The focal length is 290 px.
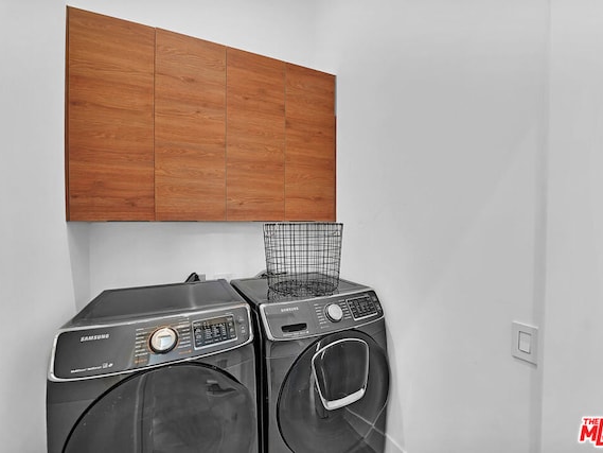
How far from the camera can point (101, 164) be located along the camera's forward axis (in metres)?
1.28

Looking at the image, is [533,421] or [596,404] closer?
[596,404]

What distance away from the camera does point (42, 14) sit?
1.06 metres

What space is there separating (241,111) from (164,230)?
848 millimetres

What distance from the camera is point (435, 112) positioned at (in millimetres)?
1274

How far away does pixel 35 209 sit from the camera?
103 centimetres

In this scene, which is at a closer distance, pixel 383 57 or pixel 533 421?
pixel 533 421

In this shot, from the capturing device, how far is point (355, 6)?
5.82 feet

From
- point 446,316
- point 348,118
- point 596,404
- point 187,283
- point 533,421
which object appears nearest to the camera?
point 596,404

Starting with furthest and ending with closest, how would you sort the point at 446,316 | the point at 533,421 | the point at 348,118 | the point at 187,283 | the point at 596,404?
1. the point at 348,118
2. the point at 187,283
3. the point at 446,316
4. the point at 533,421
5. the point at 596,404

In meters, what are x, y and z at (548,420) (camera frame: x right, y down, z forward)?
(0.71, 0.56, 0.86)

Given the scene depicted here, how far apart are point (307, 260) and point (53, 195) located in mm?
1462

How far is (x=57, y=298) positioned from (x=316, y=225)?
58.8 inches

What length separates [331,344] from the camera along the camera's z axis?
1.27 metres

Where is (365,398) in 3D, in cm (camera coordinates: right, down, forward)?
(30, 81, 137)

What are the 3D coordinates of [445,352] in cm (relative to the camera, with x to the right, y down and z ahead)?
(60, 52, 122)

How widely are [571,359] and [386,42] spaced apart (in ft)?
5.10

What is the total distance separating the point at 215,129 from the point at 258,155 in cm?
27

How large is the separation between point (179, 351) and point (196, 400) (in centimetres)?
20

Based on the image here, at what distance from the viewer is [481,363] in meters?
1.09

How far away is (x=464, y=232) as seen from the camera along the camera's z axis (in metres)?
1.15

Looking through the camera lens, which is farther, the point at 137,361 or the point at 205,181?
the point at 205,181

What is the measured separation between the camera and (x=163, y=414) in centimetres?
97
